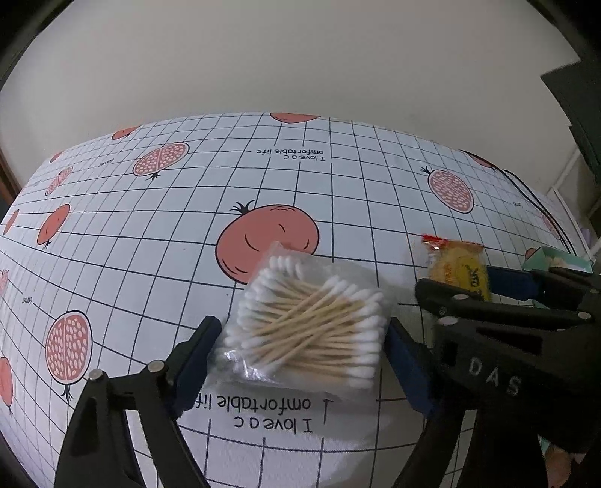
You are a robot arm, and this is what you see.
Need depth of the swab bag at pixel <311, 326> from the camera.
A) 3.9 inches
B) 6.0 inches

A) 3.9 inches

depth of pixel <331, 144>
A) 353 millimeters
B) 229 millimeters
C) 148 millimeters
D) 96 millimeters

B) 229 millimeters

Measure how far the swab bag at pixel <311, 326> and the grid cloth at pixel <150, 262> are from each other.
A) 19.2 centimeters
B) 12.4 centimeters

B) 12.4 centimeters

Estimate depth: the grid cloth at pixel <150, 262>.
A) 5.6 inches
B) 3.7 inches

A) 5.6 inches

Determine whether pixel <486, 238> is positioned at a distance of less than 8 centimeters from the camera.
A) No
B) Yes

A) No

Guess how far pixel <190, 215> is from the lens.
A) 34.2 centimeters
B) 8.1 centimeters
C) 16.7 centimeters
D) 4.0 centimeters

C) 16.7 centimeters

